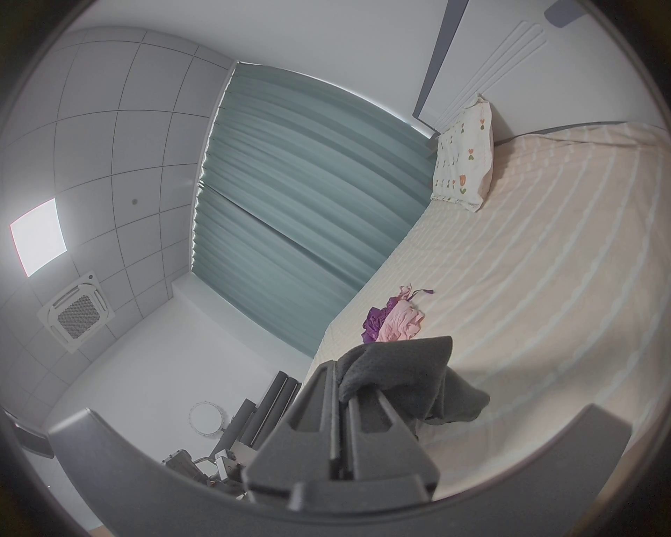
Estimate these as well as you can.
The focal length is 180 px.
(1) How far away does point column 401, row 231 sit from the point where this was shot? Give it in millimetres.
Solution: 1649 millimetres
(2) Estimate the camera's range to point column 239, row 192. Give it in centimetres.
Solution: 190.1 centimetres
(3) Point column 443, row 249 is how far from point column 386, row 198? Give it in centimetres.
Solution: 104.8 centimetres
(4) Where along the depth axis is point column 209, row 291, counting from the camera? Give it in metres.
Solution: 2.807 metres
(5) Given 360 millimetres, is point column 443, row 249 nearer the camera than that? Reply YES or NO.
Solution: NO
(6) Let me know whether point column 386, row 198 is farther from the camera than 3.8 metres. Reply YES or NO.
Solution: NO
